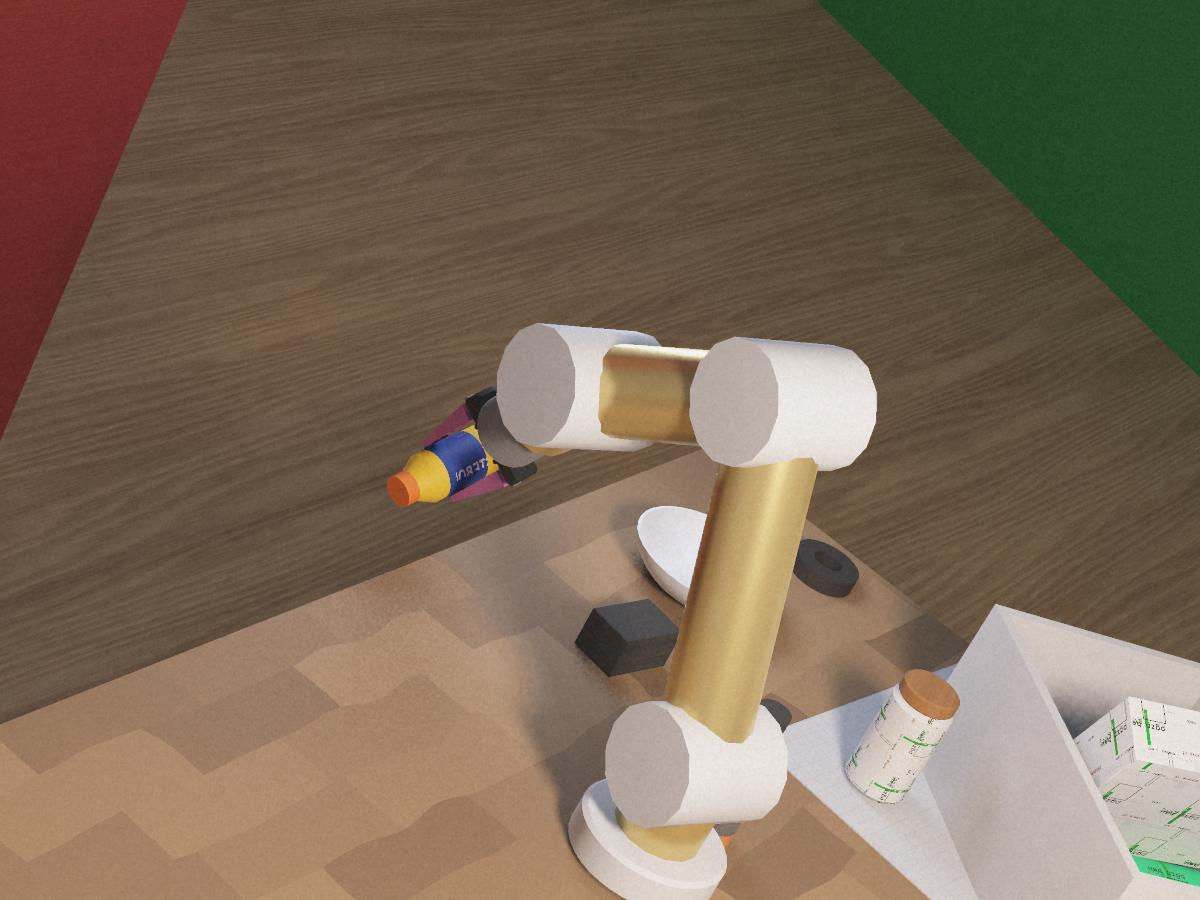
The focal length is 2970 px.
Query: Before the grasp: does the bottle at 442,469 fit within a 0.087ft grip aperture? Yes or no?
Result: No.
